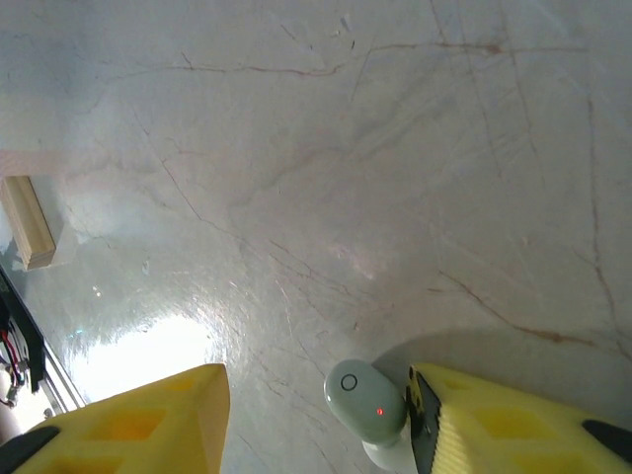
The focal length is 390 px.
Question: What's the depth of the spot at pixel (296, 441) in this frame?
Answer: Approx. 12.8 cm

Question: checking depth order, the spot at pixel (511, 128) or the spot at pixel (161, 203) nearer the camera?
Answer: The spot at pixel (511, 128)

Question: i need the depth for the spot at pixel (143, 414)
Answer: Approx. 7.0 cm

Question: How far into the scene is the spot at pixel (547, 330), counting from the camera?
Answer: Approx. 7.2 cm

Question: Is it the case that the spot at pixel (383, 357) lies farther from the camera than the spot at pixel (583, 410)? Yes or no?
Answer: Yes

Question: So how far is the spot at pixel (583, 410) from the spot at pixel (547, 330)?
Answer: Approx. 1.5 cm

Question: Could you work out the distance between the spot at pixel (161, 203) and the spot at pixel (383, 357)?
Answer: Approx. 10.8 cm

